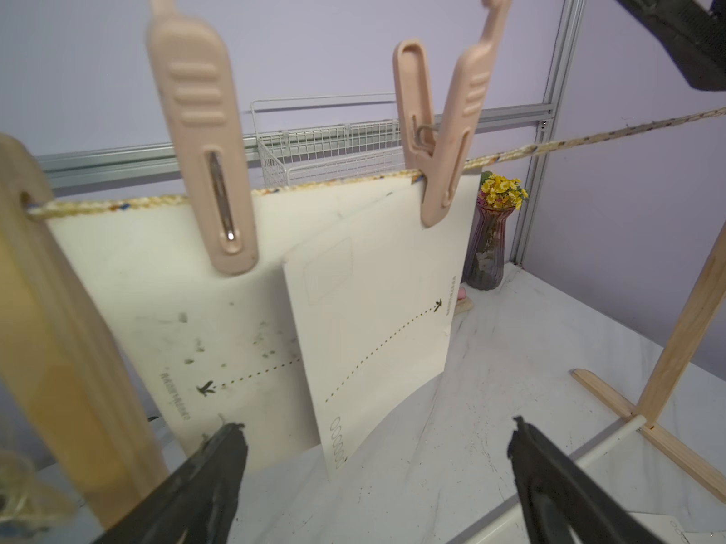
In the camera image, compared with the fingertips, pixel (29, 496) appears lower.
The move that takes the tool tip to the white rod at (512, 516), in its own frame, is 16.8 cm right, 36.1 cm down and 15.5 cm forward.
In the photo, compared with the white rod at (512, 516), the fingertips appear higher.
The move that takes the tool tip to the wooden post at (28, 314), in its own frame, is 7.8 cm left, 4.9 cm up and 0.6 cm back.
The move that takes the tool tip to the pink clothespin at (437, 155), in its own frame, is 1.8 cm right, 7.3 cm up and 4.6 cm forward.
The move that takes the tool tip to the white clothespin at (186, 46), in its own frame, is 3.6 cm left, 9.7 cm up and 0.5 cm forward.
